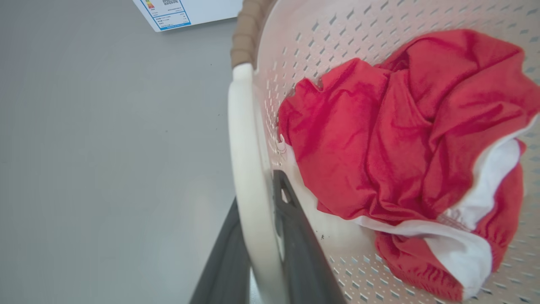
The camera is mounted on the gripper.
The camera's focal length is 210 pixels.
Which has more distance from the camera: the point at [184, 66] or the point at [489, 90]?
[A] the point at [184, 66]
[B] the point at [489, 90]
[A] the point at [184, 66]
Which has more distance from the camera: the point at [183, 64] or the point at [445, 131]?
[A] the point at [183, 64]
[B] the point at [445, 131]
[A] the point at [183, 64]
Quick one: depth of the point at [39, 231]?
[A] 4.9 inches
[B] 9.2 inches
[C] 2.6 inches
[B] 9.2 inches
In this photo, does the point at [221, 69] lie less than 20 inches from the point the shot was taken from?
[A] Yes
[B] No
[A] Yes
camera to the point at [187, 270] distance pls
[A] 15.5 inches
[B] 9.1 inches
[B] 9.1 inches
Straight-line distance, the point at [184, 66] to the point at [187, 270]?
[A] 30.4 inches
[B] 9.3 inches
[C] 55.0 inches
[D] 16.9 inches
[B] 9.3 inches
